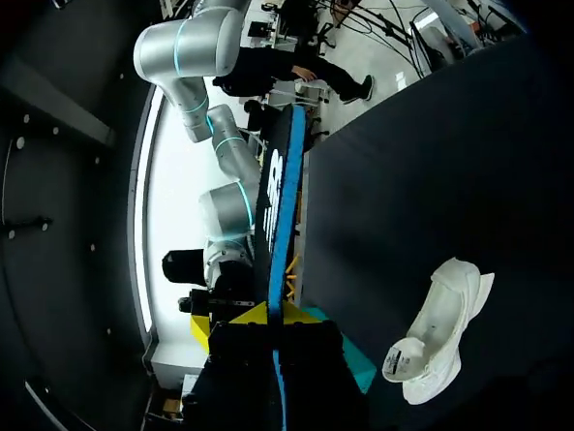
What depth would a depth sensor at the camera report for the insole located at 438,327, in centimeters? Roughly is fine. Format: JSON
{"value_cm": 22}
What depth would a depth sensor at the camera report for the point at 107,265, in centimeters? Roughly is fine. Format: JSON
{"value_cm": 223}
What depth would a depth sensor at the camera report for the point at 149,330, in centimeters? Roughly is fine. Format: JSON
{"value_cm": 249}
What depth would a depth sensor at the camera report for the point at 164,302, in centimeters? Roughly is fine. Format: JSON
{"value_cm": 287}
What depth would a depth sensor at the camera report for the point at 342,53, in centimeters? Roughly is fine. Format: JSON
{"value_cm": 194}
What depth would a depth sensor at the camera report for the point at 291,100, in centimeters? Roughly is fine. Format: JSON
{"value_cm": 311}
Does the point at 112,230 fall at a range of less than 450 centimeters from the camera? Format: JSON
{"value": true}
